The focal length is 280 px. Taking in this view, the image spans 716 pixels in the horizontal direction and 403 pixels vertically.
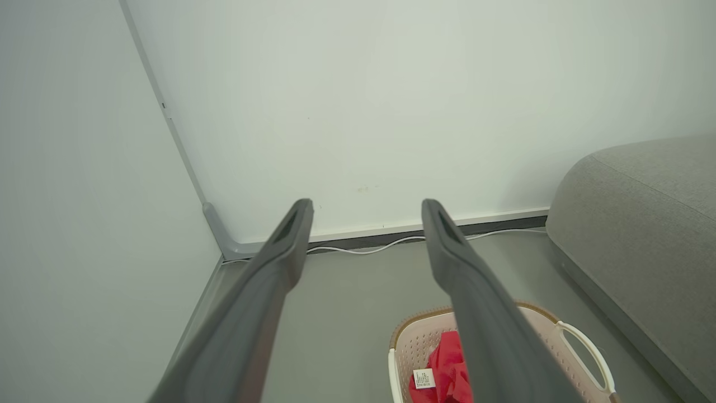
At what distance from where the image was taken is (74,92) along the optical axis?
1.141 feet

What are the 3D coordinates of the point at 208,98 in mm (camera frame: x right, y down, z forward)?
(-304, -196, 553)

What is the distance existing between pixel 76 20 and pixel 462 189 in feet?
2.643

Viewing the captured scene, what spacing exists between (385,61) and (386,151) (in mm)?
197

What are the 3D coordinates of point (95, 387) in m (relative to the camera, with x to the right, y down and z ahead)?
(-0.335, 0.247, 0.324)

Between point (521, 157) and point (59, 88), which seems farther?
point (521, 157)

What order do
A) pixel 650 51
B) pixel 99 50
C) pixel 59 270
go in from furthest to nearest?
pixel 650 51 > pixel 99 50 > pixel 59 270

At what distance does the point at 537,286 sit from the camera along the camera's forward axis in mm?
618

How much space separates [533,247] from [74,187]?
0.940m

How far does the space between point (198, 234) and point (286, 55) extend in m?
0.431

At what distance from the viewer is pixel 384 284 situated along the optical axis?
66.3 centimetres

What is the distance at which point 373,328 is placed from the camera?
567 mm

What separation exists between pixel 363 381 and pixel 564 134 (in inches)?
28.51

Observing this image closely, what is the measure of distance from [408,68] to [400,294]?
50.0 cm

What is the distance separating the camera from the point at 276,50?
524 millimetres

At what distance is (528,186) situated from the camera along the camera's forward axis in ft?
2.412

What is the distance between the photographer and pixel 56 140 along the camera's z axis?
319mm

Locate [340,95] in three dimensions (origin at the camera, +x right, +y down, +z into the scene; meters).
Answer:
(-0.035, -0.210, 0.578)

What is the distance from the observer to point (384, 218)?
74.8cm

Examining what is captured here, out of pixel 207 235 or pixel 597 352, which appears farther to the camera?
pixel 207 235

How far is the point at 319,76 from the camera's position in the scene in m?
0.556

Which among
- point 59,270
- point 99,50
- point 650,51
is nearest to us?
point 59,270

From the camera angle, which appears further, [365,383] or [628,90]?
[628,90]
